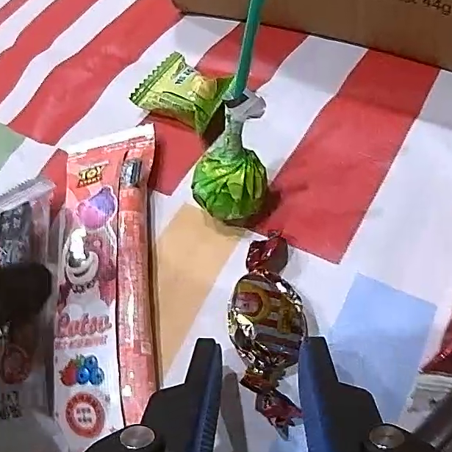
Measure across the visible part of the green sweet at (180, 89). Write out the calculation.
Actual span ≈ 2.3 cm
Endpoints: (168, 118), (191, 66)
Span in the image = √((191 - 168)² + (118 - 66)²) = 57 px
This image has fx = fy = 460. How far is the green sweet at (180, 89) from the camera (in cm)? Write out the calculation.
Distance = focal length · actual span / span in the image = 460 · 2.3 / 57 = 18.6 cm
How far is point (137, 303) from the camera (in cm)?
13.8
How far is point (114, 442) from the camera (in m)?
0.075
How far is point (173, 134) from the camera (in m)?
0.181
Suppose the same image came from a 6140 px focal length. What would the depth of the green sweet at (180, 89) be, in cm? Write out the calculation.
Distance = focal length · actual span / span in the image = 6140 · 2.3 / 57 = 247.8 cm
